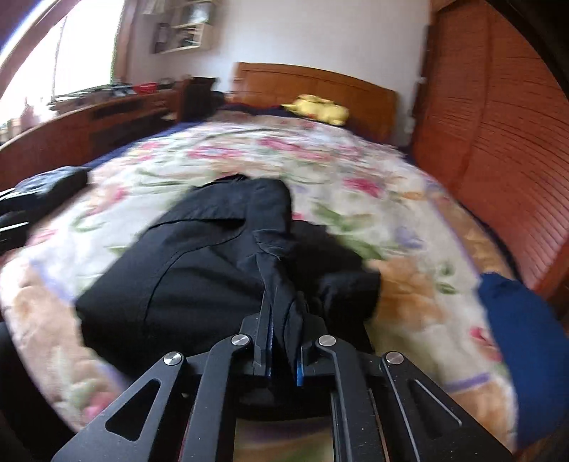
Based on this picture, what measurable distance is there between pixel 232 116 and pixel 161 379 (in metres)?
1.747

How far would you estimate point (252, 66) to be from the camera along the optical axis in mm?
1398

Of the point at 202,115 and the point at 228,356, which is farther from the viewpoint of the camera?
the point at 202,115

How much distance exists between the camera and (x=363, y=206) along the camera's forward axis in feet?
1.963

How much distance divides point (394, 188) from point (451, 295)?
0.478 m

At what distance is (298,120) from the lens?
4.563 feet

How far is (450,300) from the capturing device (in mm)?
327

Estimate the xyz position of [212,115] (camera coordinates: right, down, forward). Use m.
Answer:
(-0.543, -0.989, 1.458)

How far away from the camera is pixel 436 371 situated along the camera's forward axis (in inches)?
8.61

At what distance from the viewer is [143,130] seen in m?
1.312

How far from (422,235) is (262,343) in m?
0.551

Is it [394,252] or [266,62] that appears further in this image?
[266,62]

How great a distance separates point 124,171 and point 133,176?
82mm

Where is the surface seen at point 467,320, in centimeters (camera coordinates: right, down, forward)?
(34.5, 14.3, 29.0)

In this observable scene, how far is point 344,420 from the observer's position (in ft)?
0.140

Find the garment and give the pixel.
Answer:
(199,270)

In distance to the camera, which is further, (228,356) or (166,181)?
(166,181)

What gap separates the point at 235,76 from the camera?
4.752 ft
